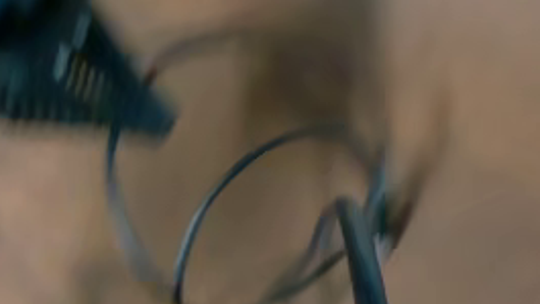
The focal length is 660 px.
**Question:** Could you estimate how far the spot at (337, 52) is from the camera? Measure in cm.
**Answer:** 53 cm.

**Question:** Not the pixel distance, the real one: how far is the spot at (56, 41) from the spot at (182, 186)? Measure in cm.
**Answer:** 20 cm.

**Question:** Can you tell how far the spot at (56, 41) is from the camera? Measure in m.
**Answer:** 0.34 m.

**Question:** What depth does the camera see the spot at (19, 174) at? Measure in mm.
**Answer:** 622 mm.

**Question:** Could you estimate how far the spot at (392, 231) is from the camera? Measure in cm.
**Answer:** 42 cm.

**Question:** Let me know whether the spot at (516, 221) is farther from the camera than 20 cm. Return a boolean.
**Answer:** True

